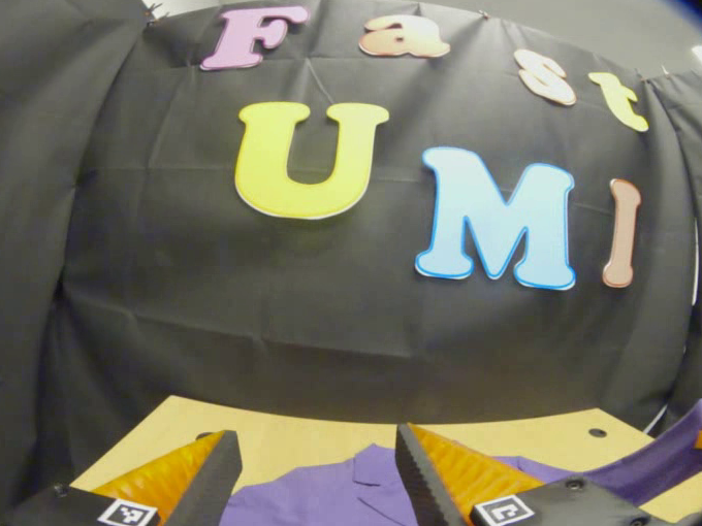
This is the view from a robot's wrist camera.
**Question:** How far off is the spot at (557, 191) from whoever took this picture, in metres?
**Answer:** 0.341 m.

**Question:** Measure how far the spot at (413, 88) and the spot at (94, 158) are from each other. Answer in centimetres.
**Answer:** 48.4 cm.

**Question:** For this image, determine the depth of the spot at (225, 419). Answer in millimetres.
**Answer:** 323 mm.

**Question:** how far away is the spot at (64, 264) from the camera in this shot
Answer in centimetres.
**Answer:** 36.9 cm.

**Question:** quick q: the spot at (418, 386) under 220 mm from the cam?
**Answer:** No.

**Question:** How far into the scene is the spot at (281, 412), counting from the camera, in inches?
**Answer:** 13.8 in.

